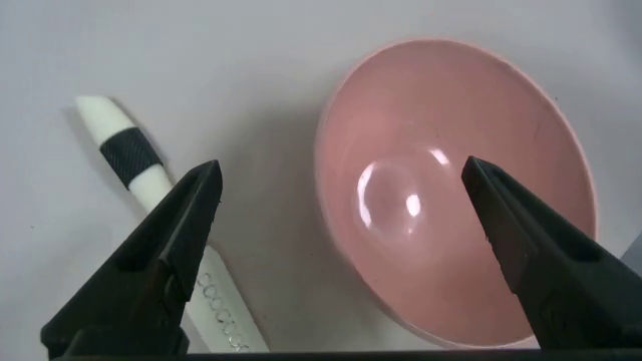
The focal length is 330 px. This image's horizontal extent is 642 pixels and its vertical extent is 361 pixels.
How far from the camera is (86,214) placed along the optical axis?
0.178m

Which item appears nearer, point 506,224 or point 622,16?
point 506,224

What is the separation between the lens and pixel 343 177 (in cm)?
20.1

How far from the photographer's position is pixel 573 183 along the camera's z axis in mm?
170

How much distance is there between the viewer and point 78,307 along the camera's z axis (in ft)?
0.226

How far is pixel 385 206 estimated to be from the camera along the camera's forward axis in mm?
216

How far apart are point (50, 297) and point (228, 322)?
0.088m

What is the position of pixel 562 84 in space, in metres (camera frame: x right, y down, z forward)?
(0.235, -0.098, 0.314)

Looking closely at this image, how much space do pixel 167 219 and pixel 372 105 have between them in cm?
14.7

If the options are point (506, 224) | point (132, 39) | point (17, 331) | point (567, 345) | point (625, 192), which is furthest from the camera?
point (625, 192)

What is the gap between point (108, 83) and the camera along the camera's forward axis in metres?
0.201

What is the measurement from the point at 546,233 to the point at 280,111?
0.175 m

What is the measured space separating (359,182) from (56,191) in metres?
0.171

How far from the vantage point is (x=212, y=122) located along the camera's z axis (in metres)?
0.211

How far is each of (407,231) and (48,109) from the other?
227 mm

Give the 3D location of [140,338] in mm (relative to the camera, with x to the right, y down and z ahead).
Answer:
(-38, 32, 70)

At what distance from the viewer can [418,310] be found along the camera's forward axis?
0.506ft

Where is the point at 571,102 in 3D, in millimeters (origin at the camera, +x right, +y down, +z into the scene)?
(240, -79, 310)

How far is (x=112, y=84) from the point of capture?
7.93 inches

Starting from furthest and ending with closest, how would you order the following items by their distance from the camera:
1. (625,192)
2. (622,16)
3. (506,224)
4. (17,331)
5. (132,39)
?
1. (622,16)
2. (625,192)
3. (132,39)
4. (17,331)
5. (506,224)

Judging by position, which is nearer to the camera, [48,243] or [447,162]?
[48,243]

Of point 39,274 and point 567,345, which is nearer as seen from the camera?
point 567,345

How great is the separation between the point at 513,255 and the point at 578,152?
0.378 feet
